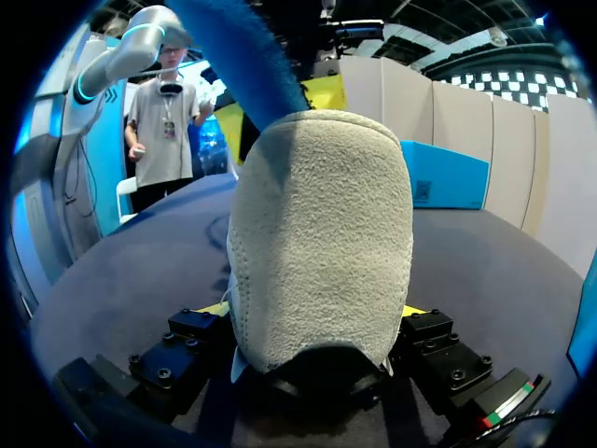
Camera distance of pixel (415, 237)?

25.8 cm.

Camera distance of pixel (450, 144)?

169.6 cm.

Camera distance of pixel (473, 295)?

13.8 cm.

